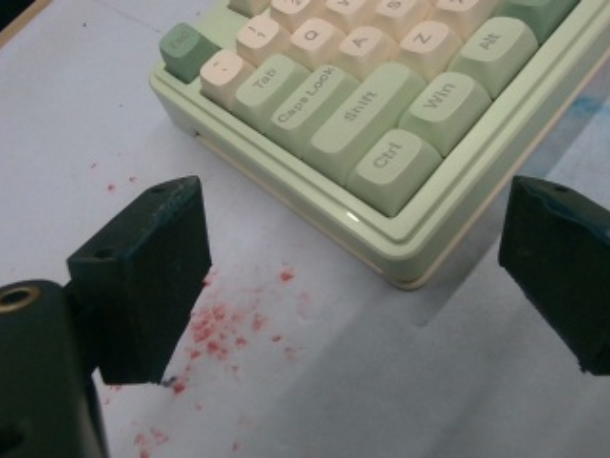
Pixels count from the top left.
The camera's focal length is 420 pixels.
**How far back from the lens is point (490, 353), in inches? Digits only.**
4.2

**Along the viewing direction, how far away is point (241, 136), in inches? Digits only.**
5.7

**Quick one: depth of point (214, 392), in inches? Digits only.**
5.2

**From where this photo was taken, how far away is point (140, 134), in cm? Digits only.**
21.2

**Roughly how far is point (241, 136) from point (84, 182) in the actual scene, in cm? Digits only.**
10.9

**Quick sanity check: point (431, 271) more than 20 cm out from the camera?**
No.

